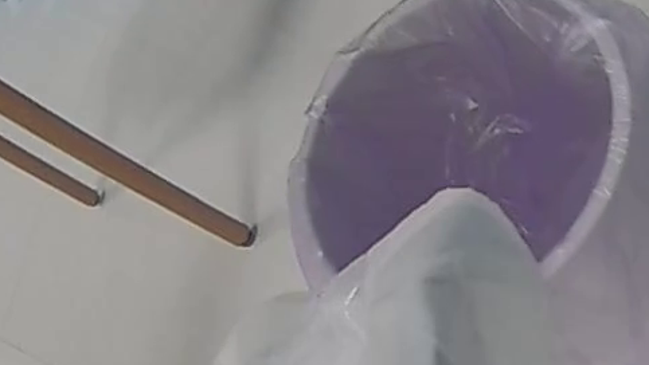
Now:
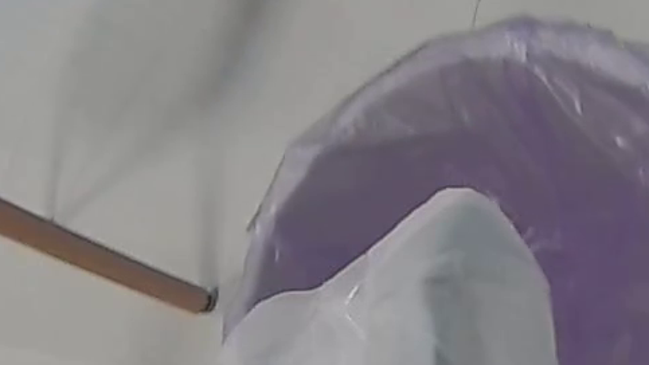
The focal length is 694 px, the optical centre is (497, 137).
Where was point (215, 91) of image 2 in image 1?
[250, 73]
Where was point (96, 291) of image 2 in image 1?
[146, 244]
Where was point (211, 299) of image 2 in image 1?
[252, 235]
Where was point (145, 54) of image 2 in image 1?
[186, 49]
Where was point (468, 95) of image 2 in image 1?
[449, 18]
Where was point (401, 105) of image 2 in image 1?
[406, 27]
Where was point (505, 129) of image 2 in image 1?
[474, 41]
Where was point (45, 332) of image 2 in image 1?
[98, 284]
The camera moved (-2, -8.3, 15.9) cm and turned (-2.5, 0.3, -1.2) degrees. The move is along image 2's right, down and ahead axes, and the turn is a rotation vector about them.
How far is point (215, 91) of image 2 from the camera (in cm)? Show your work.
In image 1: (250, 73)
Lens distortion: too large to triangulate
Depth by eye: about 76.0 cm
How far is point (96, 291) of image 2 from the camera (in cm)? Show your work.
In image 1: (146, 244)
Lens distortion: too large to triangulate
Depth by eye: about 73.6 cm
